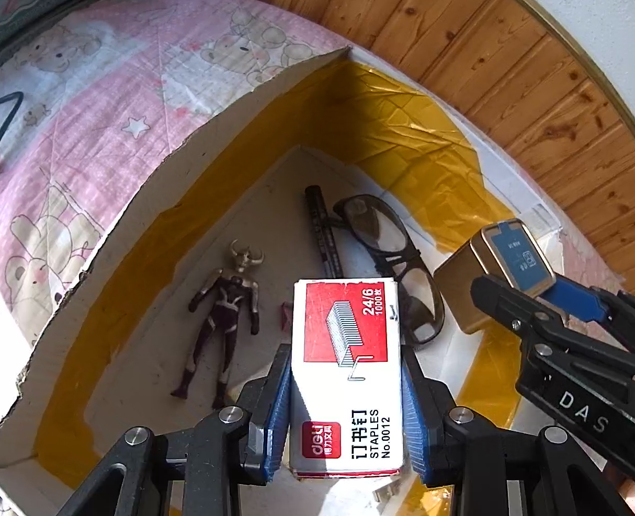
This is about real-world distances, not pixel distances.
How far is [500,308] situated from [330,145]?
20.0cm

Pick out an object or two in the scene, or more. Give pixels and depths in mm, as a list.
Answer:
- tin (500, 264): 142 mm
- dark pen (322, 232): 252 mm

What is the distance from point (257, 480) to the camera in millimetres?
66

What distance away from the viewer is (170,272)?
0.178m

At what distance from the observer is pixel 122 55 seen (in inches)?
10.42

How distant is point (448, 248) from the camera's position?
29.4 centimetres

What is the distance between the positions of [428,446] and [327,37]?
0.469 m

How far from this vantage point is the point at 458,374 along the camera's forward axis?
0.768 feet

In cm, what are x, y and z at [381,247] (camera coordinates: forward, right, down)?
(27.9, 5.6, -1.0)

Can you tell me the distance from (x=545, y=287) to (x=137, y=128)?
33.0 cm

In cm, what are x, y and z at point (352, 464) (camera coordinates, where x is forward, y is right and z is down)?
(8.7, 1.0, 6.5)

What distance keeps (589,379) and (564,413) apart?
1.4cm

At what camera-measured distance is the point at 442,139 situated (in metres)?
0.216

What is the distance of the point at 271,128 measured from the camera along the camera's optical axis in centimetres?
19.8

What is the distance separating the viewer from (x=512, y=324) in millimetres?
121

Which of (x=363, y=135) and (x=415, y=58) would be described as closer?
(x=363, y=135)

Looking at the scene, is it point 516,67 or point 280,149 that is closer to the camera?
point 280,149
